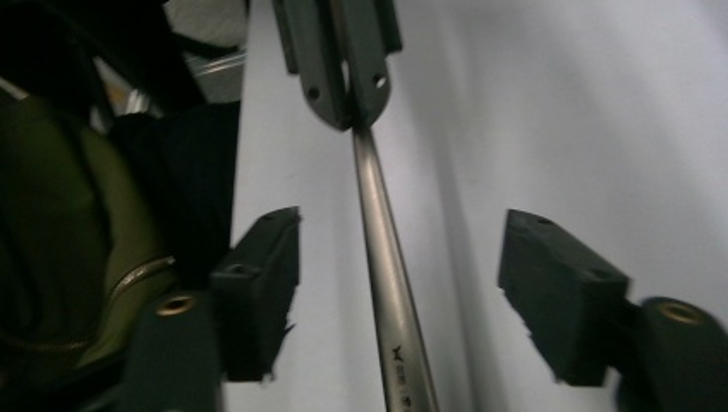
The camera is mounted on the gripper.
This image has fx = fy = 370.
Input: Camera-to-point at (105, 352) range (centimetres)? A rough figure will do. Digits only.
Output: 21
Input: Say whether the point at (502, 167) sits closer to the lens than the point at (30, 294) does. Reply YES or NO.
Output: YES
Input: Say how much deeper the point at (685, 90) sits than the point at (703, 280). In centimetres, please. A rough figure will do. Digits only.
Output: 3
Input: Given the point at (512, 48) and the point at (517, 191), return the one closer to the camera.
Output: point at (517, 191)
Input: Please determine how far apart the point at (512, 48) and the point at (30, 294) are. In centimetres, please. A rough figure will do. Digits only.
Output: 30
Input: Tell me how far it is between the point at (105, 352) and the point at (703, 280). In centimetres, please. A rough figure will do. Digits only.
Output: 28
